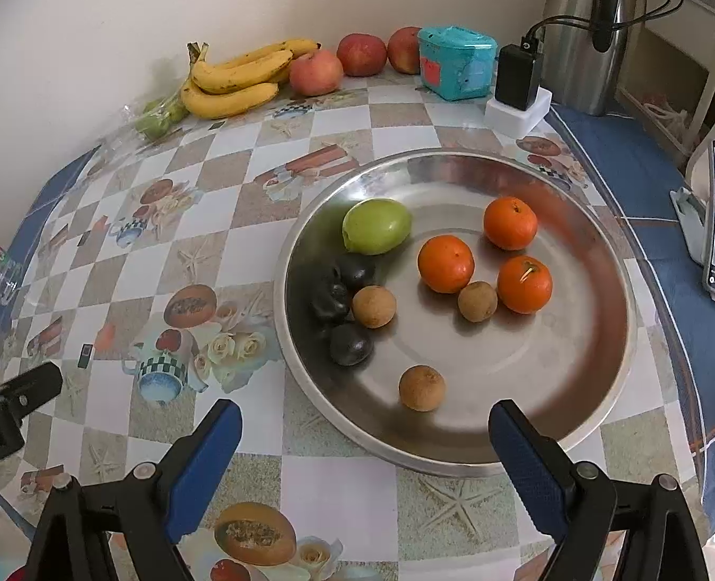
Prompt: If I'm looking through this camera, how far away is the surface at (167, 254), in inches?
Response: 10.8 in

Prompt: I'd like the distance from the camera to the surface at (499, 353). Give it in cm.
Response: 18.8 cm

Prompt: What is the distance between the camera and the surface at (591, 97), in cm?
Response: 31.4 cm

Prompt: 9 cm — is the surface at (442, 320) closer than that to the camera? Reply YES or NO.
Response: NO

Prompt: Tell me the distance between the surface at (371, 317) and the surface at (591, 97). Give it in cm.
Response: 45.8 cm

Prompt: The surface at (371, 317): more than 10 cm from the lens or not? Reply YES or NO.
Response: YES

